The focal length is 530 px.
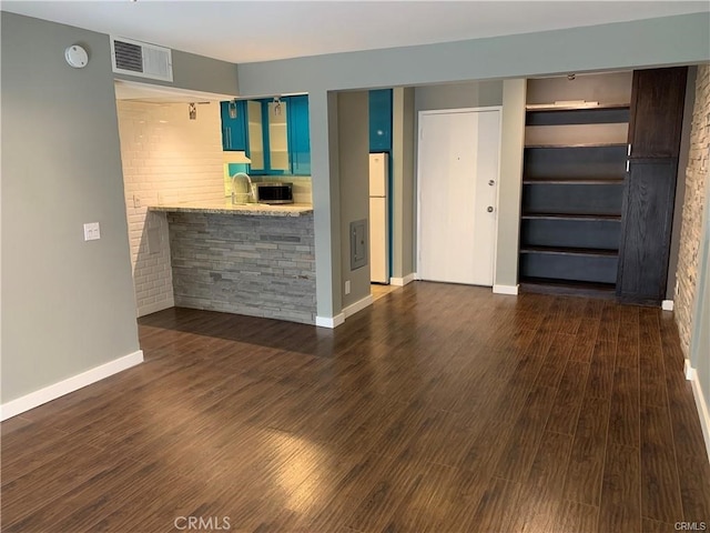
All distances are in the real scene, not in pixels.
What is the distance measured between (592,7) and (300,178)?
3.94 m

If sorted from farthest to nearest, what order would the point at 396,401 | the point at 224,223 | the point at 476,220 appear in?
the point at 476,220
the point at 224,223
the point at 396,401

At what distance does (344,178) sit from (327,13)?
6.31ft

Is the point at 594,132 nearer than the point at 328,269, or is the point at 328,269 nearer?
the point at 328,269

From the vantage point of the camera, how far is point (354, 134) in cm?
510

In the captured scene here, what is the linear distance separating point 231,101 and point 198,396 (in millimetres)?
3130

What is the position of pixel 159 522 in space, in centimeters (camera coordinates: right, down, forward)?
(-84, 110, 228)

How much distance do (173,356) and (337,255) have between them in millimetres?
1686

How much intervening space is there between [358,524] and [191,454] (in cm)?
105

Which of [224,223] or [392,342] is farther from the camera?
[224,223]

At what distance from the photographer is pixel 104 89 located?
3.65 metres

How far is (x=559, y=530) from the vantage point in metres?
2.20

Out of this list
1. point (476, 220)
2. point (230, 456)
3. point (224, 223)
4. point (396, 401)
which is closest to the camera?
point (230, 456)

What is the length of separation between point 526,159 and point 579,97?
0.85 metres

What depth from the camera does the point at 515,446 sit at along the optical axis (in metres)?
2.85

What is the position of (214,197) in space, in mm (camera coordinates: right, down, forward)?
(-1628, -804, 6141)

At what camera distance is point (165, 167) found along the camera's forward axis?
18.0 ft

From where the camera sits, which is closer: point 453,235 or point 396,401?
point 396,401

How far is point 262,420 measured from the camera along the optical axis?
317cm

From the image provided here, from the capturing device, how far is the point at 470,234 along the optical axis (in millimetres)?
6426

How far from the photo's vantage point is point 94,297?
371 centimetres

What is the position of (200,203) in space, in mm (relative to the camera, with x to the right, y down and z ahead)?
(-1656, -671, 5664)

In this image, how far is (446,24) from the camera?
3.48 m
